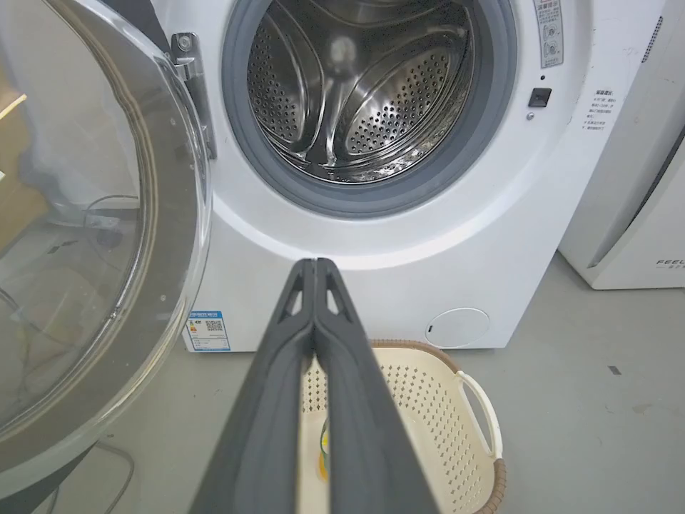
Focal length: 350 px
How far would I have to move to get from the point at (x=414, y=425) to the point at (x=504, y=282) in a straight line, in centimetres? No need to be exact.
27
Hey, which is nearer the camera, the point at (x=504, y=282) or the point at (x=325, y=100)?
point at (x=504, y=282)
distance the point at (x=395, y=304) and the point at (x=614, y=441)
Give it in centimetres. No need to be exact.
43
